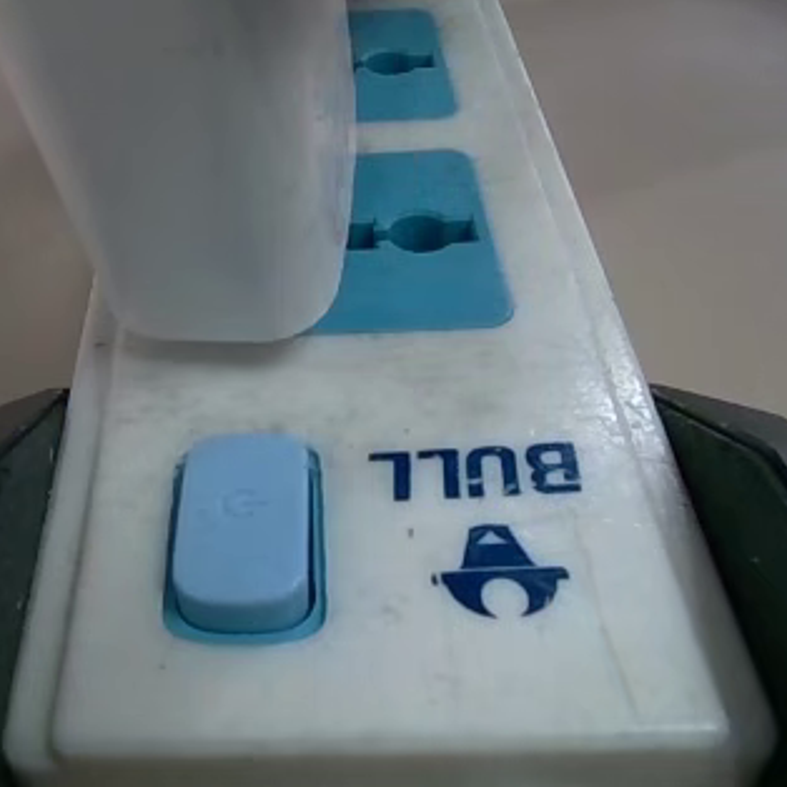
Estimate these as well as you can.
What's the depth to the blue switch near x=244, y=550? A rough figure will do.
Answer: 0.08m
